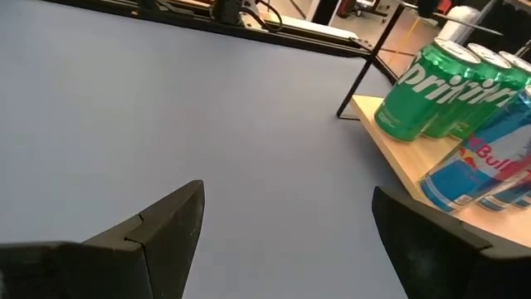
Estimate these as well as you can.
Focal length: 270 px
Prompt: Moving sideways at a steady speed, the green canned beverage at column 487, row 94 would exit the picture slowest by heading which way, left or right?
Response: left

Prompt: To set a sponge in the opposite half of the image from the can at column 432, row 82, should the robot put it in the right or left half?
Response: left

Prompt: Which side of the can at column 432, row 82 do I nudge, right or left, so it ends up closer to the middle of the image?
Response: right

